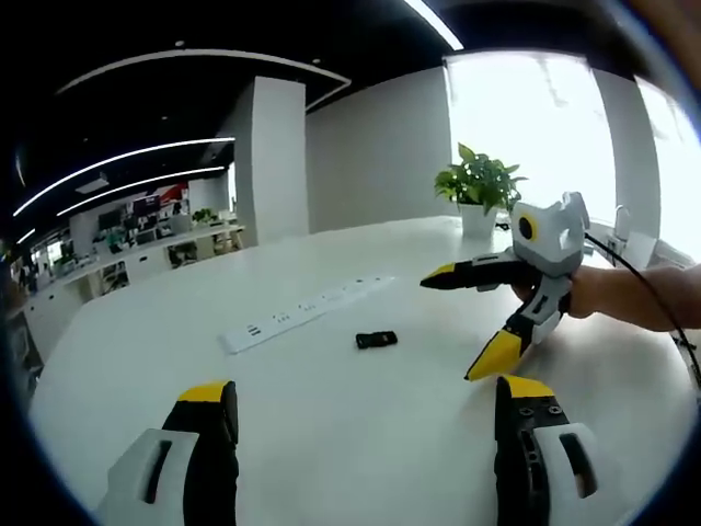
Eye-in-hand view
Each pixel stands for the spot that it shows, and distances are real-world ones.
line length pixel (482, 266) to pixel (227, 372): 30 centimetres
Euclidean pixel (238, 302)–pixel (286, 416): 25 centimetres
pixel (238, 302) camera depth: 34 centimetres
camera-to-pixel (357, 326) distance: 27 centimetres
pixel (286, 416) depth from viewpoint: 15 centimetres
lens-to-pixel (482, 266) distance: 25 centimetres
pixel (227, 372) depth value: 19 centimetres
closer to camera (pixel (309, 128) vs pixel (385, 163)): Pixel (385, 163)
